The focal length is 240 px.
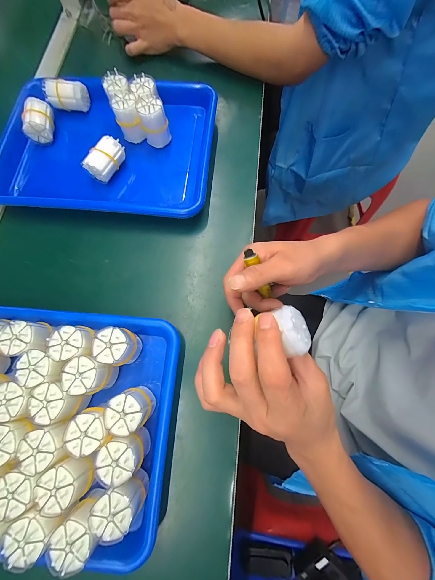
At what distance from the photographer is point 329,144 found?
1.792ft

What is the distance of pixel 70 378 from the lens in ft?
0.803

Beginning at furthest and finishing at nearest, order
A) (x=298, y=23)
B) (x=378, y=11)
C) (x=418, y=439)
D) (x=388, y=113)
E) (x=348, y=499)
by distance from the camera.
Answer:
(x=388, y=113) > (x=298, y=23) > (x=378, y=11) > (x=418, y=439) > (x=348, y=499)

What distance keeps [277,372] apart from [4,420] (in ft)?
0.905

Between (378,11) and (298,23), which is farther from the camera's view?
(298,23)

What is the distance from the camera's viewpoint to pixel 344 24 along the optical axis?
32.4 cm

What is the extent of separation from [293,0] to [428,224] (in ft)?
4.781

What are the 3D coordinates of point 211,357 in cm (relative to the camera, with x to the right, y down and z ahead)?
(-0.5, 5.5, 18.9)

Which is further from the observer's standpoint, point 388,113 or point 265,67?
point 388,113

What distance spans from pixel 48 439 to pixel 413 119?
83.9 centimetres

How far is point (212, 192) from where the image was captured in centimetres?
37.4

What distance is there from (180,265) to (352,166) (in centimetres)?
57.3

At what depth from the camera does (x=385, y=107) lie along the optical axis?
48.6 cm

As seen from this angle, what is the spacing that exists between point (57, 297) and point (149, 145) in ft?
0.913

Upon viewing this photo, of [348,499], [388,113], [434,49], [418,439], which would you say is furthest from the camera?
[388,113]

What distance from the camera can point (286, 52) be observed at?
37.9 centimetres

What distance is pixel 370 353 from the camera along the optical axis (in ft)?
1.205

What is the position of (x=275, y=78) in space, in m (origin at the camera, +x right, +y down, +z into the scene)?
(0.102, -0.374, 0.415)

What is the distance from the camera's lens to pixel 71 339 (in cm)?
25.3

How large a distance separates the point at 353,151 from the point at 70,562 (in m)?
0.823

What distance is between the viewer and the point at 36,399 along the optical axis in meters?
0.239

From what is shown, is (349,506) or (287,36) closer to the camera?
(349,506)

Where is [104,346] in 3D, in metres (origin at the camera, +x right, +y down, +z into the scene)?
(-0.121, 0.060, 0.252)
